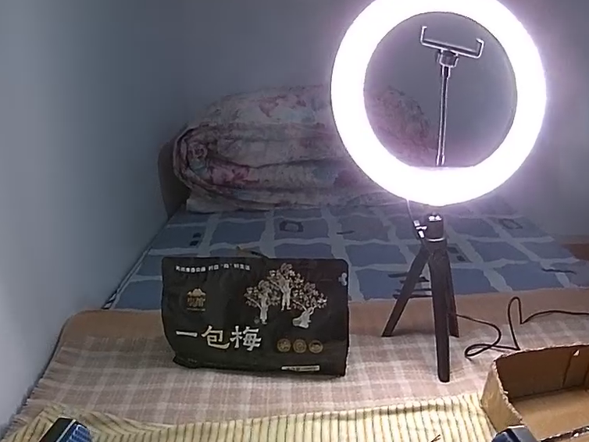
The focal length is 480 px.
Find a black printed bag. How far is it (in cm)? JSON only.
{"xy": [237, 313], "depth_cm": 59.8}
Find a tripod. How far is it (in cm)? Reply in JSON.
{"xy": [433, 243], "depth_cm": 57.6}
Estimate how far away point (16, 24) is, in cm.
51.5
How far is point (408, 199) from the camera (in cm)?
54.6
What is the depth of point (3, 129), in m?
0.523
